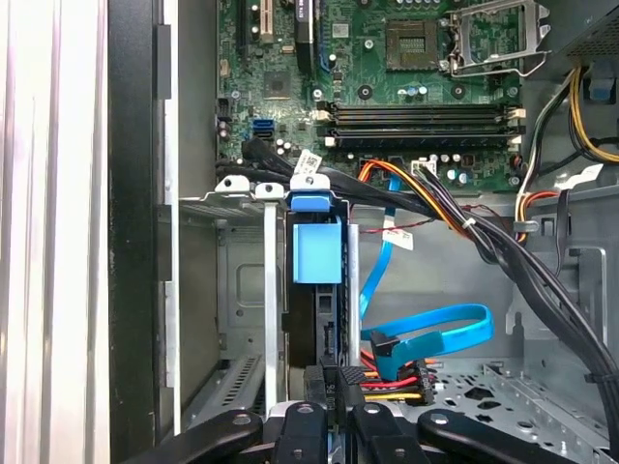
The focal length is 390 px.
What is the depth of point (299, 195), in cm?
17.0
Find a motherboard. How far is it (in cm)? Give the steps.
Pixel: (346, 81)
Edge pixels: (219, 97), (519, 97)
Apparent span = 519 - 219 = 300 px
Physical span ≈ 24.3 cm
Depth = focal length · physical span / apparent span = 390 · 24.3 / 300 = 31.6 cm
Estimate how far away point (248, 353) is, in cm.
32.3
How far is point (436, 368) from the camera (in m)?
0.321
